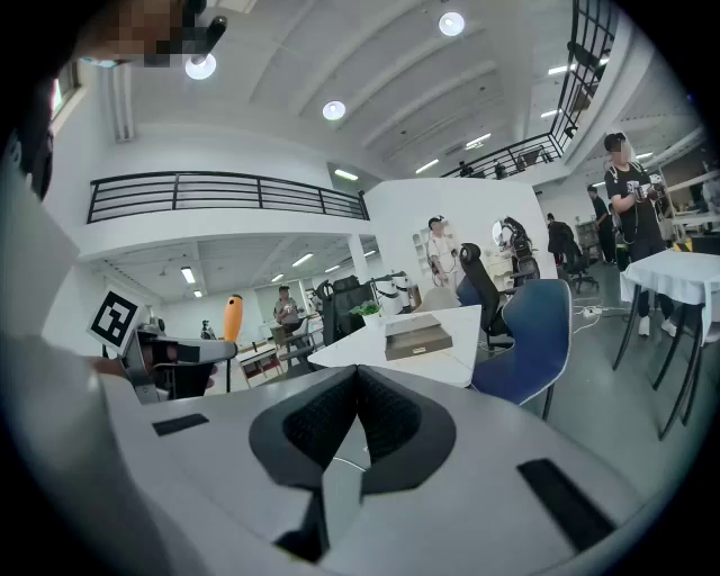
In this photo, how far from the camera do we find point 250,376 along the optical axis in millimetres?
2274

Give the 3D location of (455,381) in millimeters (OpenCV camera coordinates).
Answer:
(225, 232, 341)

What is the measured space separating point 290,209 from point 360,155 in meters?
3.782

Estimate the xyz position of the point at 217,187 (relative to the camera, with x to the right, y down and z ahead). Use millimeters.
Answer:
(-2531, -1729, 2231)

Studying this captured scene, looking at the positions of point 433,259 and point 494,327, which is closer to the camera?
point 494,327

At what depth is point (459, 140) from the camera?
4810 mm

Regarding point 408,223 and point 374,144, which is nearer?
point 408,223

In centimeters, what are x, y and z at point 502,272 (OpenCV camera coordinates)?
(283.8, -23.9, 282.1)

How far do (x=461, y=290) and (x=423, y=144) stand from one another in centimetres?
653.0

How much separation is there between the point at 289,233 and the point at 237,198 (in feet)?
3.866

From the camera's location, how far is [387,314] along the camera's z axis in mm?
3503

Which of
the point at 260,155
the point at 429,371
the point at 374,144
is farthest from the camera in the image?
the point at 374,144

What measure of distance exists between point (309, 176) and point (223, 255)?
291.1 centimetres

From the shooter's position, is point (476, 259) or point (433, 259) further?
point (433, 259)

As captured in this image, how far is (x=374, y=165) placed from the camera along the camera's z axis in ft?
18.252

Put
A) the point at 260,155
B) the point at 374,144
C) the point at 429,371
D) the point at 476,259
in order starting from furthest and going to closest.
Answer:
the point at 374,144
the point at 260,155
the point at 476,259
the point at 429,371

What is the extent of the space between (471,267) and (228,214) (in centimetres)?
331.9

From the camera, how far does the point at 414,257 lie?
3.947 m

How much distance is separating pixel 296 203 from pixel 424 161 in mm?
6164

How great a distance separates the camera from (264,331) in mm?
6327

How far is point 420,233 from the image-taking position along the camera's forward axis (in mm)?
3742

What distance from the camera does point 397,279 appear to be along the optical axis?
3933mm

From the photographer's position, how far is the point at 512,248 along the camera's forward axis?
205.5 centimetres
